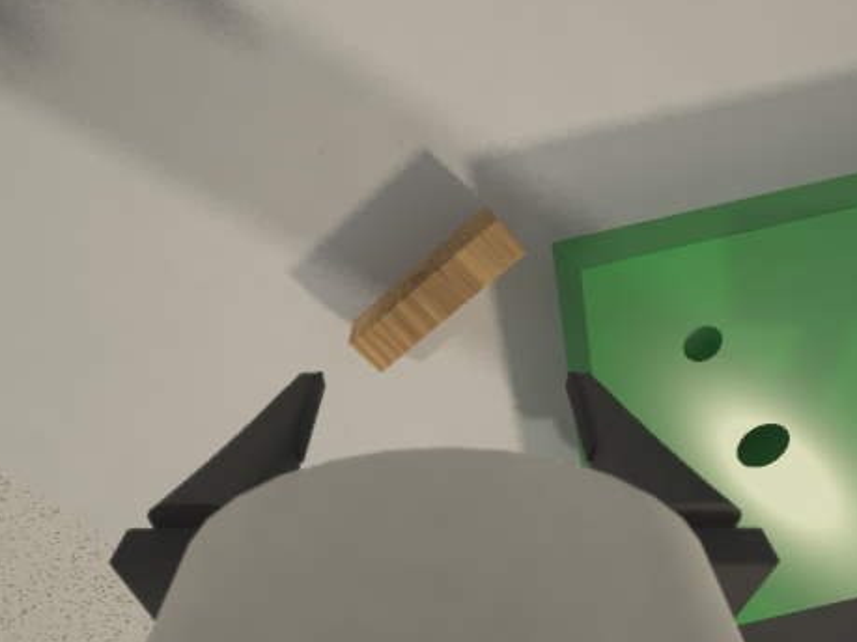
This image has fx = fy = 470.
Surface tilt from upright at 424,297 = 89°
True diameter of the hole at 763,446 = 0.023 m
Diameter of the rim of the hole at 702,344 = 0.015 m
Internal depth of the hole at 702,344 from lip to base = 0.006 m
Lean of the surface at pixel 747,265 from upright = 90°
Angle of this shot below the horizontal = 65°
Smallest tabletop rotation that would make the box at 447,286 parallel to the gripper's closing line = 41°
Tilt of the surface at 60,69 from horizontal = 0°
